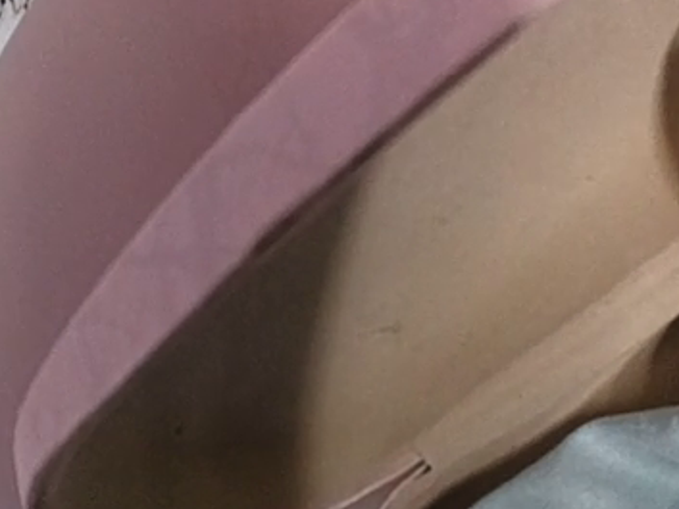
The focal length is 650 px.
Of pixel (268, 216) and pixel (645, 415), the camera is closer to pixel (268, 216).
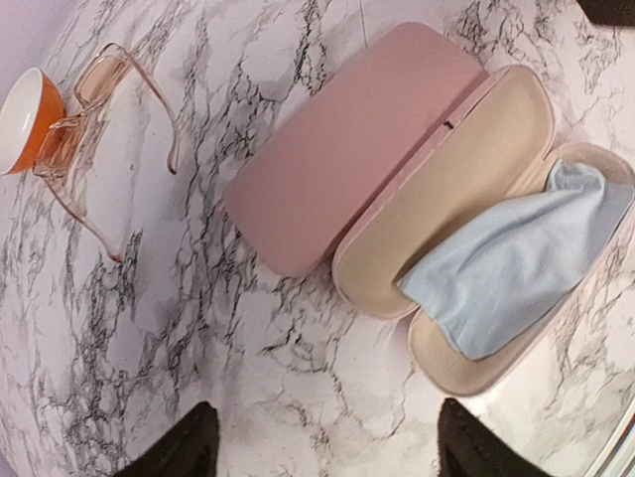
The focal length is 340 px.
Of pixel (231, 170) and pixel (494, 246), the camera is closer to pixel (494, 246).
